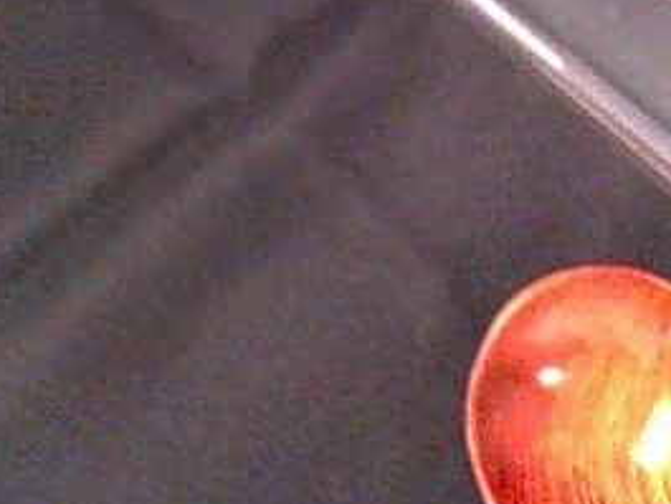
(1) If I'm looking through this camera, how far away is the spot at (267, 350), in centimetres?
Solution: Roughly 26.8cm.
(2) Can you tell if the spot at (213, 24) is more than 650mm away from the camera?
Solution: Nope.
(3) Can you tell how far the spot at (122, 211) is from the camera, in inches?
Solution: Approximately 11.6in.
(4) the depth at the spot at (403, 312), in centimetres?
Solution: Maybe 26.4cm.
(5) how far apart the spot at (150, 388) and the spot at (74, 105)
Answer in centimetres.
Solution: approx 9.7cm
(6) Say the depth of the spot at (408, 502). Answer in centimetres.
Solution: It's 24.5cm away.
